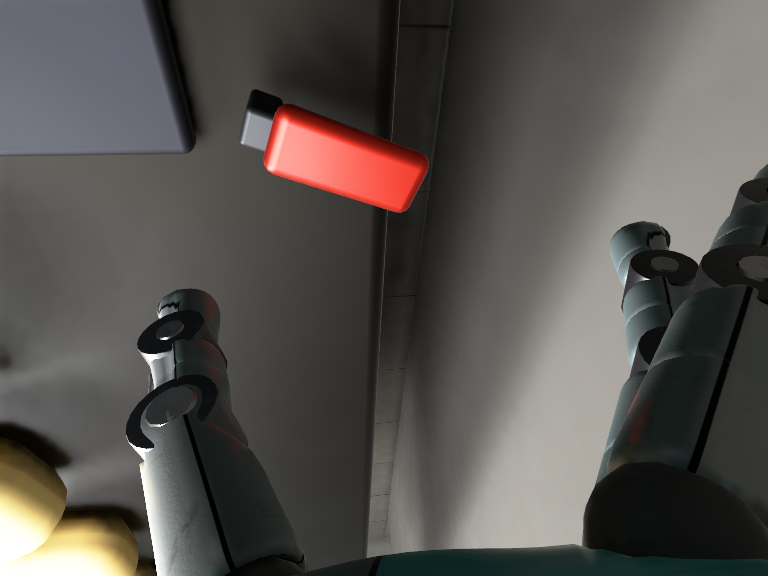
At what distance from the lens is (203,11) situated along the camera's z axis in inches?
8.40

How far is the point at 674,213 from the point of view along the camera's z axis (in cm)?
36.5

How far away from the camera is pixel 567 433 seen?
1.812 feet

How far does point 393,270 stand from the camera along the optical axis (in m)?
1.368

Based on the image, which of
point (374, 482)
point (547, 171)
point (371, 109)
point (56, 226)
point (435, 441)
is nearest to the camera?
point (371, 109)

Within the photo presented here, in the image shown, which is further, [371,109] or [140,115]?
[371,109]

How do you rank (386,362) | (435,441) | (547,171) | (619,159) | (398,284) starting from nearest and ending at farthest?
1. (619,159)
2. (547,171)
3. (435,441)
4. (398,284)
5. (386,362)

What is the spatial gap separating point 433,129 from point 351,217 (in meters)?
0.859

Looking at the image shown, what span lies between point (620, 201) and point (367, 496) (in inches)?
20.49

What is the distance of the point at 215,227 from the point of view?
0.970 feet

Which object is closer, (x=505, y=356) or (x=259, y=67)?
(x=259, y=67)

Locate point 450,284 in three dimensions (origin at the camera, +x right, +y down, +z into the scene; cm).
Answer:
(16.3, -0.9, 104.0)

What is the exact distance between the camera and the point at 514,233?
2.211ft

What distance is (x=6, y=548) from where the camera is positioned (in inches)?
15.41

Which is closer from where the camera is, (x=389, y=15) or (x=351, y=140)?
(x=351, y=140)

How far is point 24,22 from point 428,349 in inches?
47.31

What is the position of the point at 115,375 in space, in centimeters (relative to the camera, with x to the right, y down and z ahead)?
(-24.1, 7.9, 38.1)

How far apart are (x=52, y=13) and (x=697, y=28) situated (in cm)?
42.8

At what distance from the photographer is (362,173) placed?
216mm

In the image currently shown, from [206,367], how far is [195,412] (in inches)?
0.63

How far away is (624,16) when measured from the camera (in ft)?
1.345

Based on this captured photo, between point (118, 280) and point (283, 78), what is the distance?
0.195 metres

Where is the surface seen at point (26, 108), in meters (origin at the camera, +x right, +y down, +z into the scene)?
(-0.182, -0.091, 0.215)
